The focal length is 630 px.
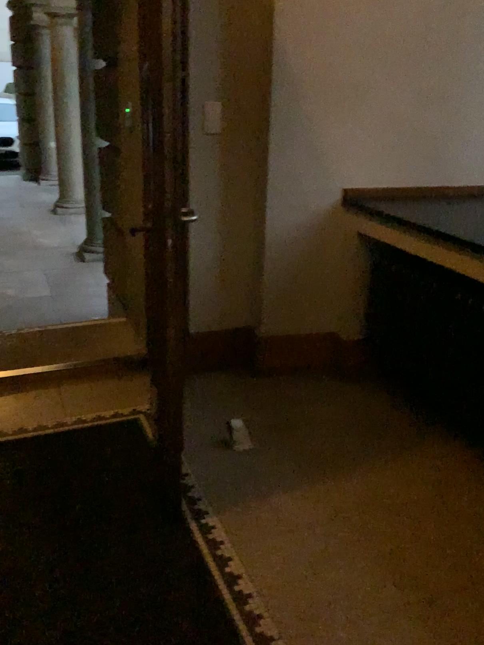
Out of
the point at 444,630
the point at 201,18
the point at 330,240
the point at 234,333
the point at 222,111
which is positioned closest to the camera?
the point at 444,630

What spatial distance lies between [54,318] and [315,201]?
93.1 inches

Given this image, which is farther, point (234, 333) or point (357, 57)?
point (234, 333)

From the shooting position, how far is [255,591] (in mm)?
1887

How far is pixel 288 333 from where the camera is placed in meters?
3.23

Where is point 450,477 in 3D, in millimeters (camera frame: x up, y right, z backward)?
(-595, 799, -2459)

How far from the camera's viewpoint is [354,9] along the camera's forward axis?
2.73m

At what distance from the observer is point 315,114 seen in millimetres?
2866

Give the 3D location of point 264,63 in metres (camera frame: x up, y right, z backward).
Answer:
(1.19, 0.10, -2.86)

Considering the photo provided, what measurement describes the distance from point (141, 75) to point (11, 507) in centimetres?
151

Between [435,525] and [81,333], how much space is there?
218 cm

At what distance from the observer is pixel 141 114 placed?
173cm

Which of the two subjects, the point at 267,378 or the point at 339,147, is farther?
the point at 267,378

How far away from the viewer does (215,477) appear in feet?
7.93

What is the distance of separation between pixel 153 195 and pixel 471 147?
1.96m

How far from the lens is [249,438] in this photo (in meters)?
2.69

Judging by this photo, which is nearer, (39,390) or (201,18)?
(201,18)

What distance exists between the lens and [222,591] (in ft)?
6.19

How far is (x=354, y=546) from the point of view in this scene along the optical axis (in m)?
2.08

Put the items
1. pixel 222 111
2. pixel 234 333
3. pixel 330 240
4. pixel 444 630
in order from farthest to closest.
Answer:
pixel 234 333
pixel 330 240
pixel 222 111
pixel 444 630

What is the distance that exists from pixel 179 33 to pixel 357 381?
1994 millimetres

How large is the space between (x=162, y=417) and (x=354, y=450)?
3.05 feet

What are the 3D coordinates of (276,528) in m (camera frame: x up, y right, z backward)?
(-0.69, 0.11, -2.15)
